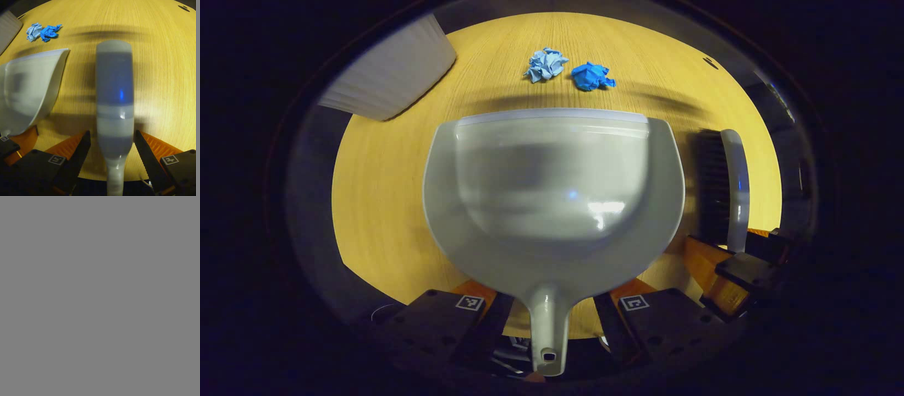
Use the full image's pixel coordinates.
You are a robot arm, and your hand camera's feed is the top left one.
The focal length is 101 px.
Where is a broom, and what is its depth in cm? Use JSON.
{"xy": [114, 99], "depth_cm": 10.1}
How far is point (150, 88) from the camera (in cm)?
13.3
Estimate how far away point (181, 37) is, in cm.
13.0
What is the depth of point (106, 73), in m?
0.101
